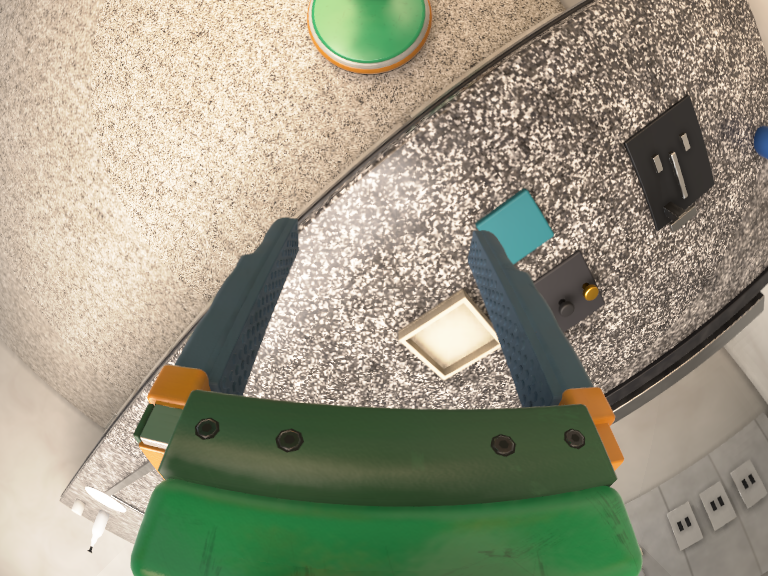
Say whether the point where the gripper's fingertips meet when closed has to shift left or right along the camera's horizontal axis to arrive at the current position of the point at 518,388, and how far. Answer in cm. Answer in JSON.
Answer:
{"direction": "right", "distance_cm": 4.1}

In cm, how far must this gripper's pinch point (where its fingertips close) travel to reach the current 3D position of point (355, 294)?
39.7

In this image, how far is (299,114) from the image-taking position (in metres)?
1.226

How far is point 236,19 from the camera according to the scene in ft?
3.287

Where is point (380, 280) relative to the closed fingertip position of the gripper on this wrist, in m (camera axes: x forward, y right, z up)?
(0.379, -0.006, -0.011)

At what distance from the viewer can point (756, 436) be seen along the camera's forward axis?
934mm

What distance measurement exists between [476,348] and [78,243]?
2.082 meters

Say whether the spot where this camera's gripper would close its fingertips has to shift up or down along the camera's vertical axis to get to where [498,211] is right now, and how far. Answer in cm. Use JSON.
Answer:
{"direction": "up", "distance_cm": 8.2}

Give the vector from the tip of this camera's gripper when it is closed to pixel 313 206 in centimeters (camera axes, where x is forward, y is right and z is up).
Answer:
(35.6, -10.6, 9.9)

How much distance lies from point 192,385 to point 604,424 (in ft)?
0.320

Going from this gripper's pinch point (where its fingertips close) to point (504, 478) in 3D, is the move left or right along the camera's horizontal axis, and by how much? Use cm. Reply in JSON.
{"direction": "right", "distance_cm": 1.9}

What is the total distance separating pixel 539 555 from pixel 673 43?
0.634m

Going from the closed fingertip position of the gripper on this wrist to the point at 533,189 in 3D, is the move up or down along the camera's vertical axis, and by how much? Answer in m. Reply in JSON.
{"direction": "up", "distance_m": 0.115}

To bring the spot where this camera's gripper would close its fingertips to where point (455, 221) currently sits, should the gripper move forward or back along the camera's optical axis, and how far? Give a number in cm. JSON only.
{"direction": "forward", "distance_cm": 32.6}

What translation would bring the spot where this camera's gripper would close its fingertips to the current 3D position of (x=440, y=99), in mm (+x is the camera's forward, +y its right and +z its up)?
(271, 76, 232)

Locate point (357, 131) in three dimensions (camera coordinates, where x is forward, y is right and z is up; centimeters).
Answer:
(126.8, -10.0, 58.8)

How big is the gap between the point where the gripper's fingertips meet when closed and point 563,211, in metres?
0.420

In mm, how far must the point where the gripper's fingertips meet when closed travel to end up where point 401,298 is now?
400

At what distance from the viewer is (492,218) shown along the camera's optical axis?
47.5 cm

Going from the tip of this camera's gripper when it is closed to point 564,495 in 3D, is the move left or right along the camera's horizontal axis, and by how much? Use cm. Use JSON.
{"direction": "right", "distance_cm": 3.0}
